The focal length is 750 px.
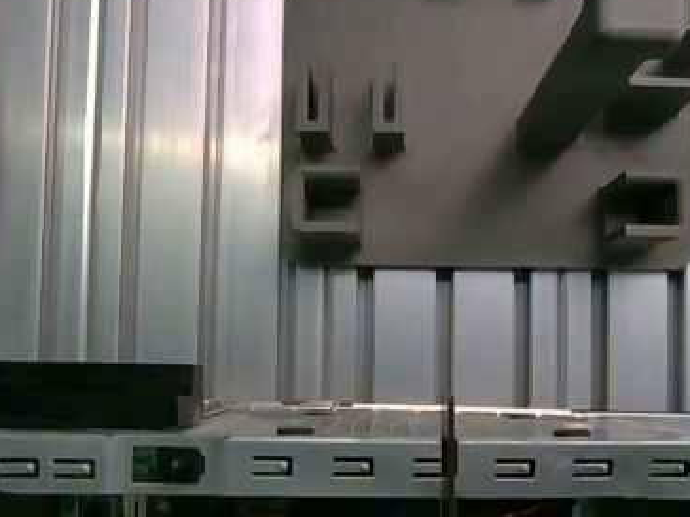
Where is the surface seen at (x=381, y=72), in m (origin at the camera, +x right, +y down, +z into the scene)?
(0.019, -0.092, 0.386)

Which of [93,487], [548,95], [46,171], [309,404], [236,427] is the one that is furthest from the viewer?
[46,171]

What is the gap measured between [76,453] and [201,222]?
196 mm

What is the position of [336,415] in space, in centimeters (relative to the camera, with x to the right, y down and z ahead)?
(-0.3, 6.4, 30.3)

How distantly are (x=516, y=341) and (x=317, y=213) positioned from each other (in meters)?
0.12

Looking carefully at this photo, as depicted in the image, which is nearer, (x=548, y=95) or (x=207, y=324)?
(x=548, y=95)

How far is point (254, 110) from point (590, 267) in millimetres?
187

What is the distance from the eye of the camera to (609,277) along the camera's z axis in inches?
14.71

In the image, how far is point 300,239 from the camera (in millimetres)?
381

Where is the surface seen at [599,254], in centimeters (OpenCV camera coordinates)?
(12.9, -0.2, 37.2)

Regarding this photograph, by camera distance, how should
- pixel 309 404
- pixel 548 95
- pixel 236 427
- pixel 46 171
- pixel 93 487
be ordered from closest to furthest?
1. pixel 93 487
2. pixel 236 427
3. pixel 548 95
4. pixel 309 404
5. pixel 46 171

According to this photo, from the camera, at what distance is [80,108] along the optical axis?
397 mm

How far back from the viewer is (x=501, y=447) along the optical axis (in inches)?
7.84

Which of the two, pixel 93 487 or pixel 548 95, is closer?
pixel 93 487

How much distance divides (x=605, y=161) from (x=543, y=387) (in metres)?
0.12

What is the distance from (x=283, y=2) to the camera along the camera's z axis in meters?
0.40

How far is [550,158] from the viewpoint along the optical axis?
0.38 meters

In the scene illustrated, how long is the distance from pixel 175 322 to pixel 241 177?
80 millimetres

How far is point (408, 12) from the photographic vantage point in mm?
392

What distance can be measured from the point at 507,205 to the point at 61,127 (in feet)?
0.74

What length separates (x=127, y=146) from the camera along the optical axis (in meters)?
0.39

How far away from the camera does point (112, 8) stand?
0.41m

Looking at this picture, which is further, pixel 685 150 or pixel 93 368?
pixel 685 150
